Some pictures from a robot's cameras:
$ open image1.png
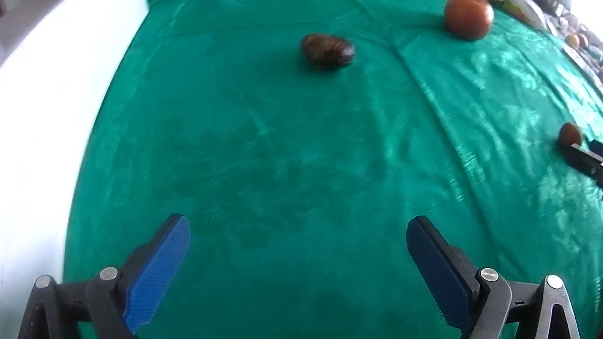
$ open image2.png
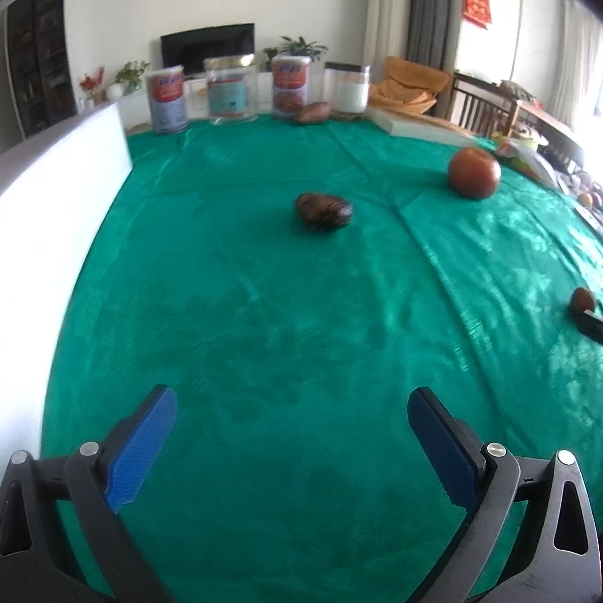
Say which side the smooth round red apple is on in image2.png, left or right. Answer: Right
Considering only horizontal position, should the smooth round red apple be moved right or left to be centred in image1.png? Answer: Left
